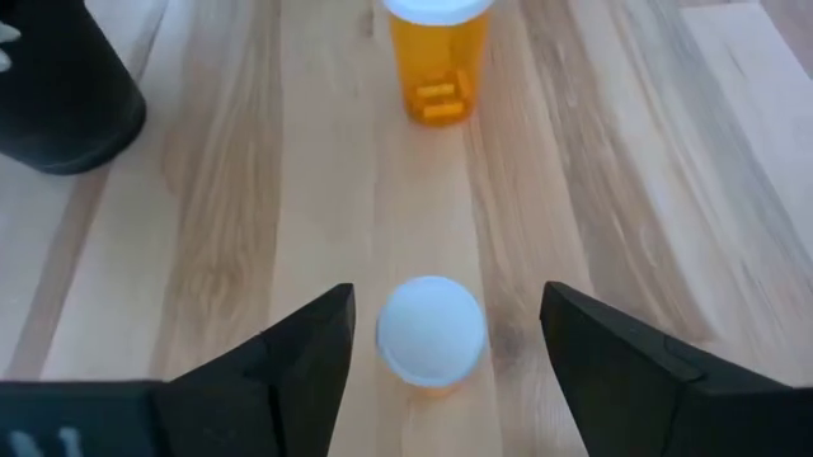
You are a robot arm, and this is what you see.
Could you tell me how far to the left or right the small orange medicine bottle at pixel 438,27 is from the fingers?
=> left by 0.1 centimetres
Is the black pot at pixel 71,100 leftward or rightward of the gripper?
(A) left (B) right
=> A
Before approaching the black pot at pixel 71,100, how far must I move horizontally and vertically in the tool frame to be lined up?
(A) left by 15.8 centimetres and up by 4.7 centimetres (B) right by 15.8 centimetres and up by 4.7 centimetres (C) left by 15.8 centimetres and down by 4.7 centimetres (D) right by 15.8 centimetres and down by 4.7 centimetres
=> A
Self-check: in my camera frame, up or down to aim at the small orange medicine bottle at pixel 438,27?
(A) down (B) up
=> B
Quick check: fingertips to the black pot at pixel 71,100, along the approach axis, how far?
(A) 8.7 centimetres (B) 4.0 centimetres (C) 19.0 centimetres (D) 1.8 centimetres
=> A
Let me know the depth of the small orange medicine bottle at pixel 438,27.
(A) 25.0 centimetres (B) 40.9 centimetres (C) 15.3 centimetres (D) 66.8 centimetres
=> C
